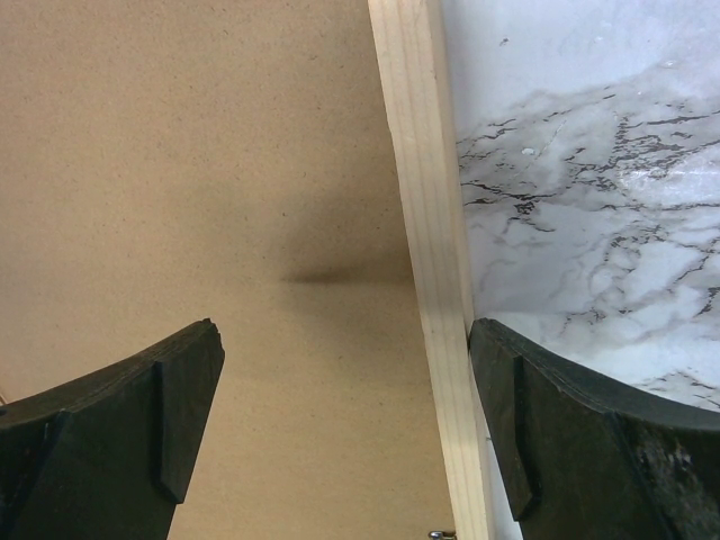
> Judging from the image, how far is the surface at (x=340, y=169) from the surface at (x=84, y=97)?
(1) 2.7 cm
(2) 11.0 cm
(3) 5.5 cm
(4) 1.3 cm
2
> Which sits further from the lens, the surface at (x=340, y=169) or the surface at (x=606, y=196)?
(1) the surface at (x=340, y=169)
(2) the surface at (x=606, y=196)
1
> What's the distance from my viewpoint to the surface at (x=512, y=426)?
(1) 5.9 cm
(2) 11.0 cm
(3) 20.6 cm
2
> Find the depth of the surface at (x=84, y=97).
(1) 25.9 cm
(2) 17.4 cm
2
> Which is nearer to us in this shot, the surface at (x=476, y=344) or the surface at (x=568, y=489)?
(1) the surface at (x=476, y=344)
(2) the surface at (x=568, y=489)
2
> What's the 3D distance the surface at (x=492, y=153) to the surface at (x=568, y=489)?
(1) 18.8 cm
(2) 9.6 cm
2
